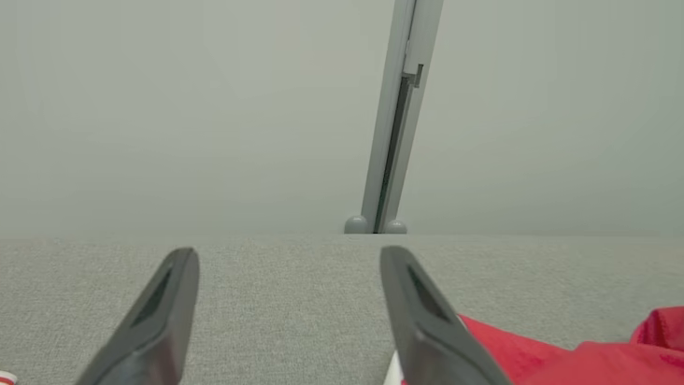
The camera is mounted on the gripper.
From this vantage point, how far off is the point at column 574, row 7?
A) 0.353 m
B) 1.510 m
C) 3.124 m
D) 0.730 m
D
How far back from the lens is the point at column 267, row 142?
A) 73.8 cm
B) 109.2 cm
A
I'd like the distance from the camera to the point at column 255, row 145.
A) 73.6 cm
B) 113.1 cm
A
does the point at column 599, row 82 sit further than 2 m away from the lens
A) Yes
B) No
B
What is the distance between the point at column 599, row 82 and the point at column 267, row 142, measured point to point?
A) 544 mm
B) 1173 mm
A
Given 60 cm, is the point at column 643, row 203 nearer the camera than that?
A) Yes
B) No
B
